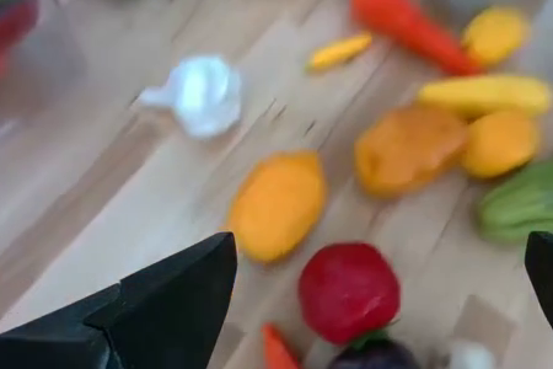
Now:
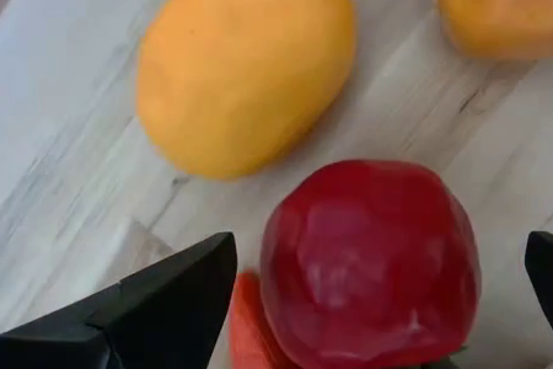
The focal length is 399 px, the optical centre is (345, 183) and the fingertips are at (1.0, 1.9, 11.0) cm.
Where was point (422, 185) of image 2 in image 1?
[366, 248]
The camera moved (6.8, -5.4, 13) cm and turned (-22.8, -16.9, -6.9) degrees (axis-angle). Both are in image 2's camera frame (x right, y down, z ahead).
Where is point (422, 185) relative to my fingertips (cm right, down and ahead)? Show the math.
Match in image 1: (366, 248)
Lens distortion: small
Without the rotation = (366, 248) rotated by (22.8, 16.9, 6.9) degrees = (493, 95)
Shift in y = 95 - 185 = -90 px
Pixels from centre = 95 - 183 = -88 px
Depth = (focal length * move down - pixels from centre * move ahead) / shift = (399 * (-5.4) - (-88) * 13) / (-90) = (-2154.6 - (-1144)) / (-90) = -1010.6 / (-90) = 11.2 cm
Right of the camera = (x - centre x) * depth / focal length = (422 - 345) * 11.2 / 399 = 2.2 cm
Down from the camera = (y - centre y) * depth / focal length = (185 - 183) * 11.2 / 399 = 0.1 cm
Offset = (right, down, depth) - fingertips = (2.2, 0.1, 11.2) - (1.0, 1.9, 11.0) = (1.2, -1.8, 0.2) cm
If I closed now, would that point be between the fingertips? maybe
